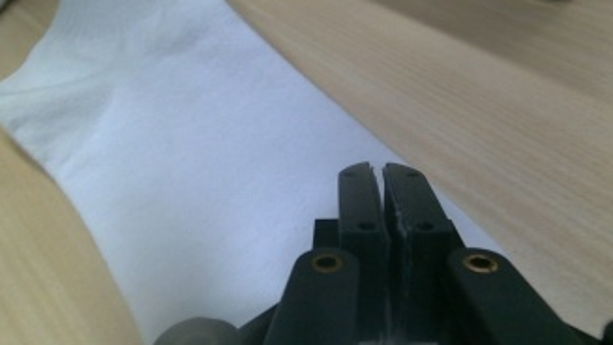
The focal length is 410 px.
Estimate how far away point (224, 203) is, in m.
0.12
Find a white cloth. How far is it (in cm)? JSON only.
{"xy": [192, 143], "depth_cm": 13.6}
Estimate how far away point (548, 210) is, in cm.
11.4
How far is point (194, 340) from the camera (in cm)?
5.7
